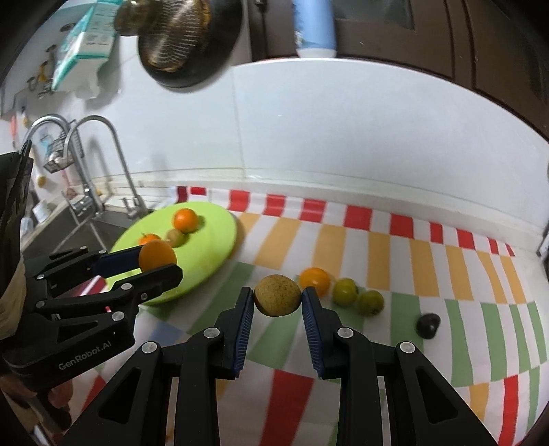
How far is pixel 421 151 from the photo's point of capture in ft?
0.813

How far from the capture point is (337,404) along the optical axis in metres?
0.132

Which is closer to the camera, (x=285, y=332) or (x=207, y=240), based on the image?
(x=285, y=332)

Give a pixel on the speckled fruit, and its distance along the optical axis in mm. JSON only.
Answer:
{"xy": [277, 295], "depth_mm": 110}

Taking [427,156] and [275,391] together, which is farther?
[427,156]

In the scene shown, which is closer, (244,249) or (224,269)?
(224,269)

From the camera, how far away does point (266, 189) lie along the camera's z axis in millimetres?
361

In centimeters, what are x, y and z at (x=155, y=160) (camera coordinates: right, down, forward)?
(-28.5, -17.7, 41.3)

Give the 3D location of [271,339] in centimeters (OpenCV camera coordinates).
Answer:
(-0.6, 10.1, 18.9)

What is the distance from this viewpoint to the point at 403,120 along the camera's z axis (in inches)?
9.10

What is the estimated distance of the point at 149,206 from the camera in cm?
42.6

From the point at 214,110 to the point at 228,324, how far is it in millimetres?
349

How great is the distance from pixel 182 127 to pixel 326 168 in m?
0.282

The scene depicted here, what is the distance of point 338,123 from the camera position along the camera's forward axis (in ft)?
0.883

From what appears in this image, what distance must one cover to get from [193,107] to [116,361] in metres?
0.406

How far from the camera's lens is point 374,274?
24.1 centimetres

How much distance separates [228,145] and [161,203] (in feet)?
0.699

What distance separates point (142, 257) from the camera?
14.0cm
